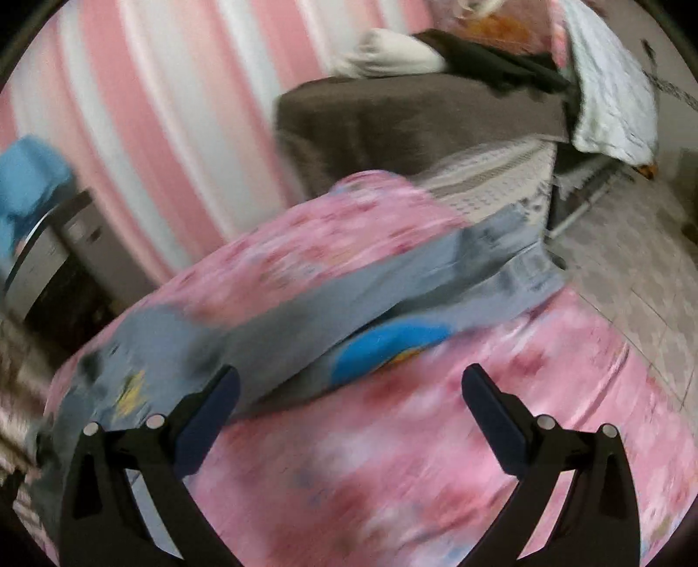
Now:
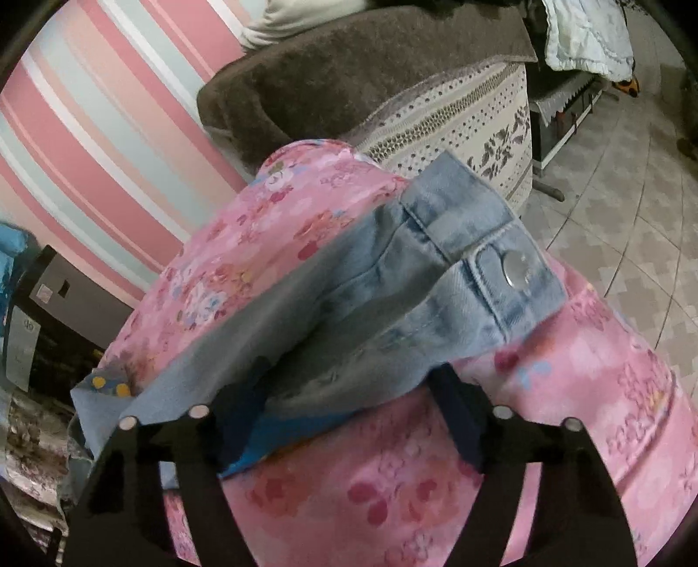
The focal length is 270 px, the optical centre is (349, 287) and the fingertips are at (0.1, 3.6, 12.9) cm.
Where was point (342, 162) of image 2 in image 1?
[418, 196]
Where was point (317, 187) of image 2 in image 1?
[401, 209]
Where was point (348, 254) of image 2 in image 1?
[443, 249]
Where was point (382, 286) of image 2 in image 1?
[463, 271]
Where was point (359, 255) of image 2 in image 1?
[449, 252]
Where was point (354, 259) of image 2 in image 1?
[446, 253]
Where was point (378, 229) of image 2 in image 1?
[462, 240]
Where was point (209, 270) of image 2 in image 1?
[301, 247]
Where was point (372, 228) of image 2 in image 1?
[459, 238]
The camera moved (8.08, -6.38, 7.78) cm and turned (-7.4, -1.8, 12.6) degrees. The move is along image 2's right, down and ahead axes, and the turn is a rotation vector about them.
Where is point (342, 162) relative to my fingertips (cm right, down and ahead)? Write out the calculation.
Same point in image 1: (418, 196)
Lens distortion: too large to triangulate
Estimated depth ~ 25.6 cm
Right of the camera ~ -0.8 cm
Down from the camera ~ -12.8 cm
Offset = (right, down, depth) - fingertips = (-0.8, -12.8, 25.6) - (0.1, 3.6, 12.9) = (-0.9, -16.4, 12.7) cm
If I closed now, would that point be between the fingertips? no
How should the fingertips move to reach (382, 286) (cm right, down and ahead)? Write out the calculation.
Same point in image 1: (463, 271)
Lens distortion: too large to triangulate
Estimated depth ~ 13.4 cm
Right of the camera = (x - centre x) * depth / focal length = (382 - 349) * 13.4 / 270 = 1.6 cm
Down from the camera = (y - centre y) * depth / focal length = (286 - 287) * 13.4 / 270 = 0.0 cm
Offset = (right, down, depth) - fingertips = (1.6, 0.0, 13.4) - (0.1, 3.6, 12.9) = (1.5, -3.6, 0.5) cm
If I closed now, would that point be between the fingertips? no
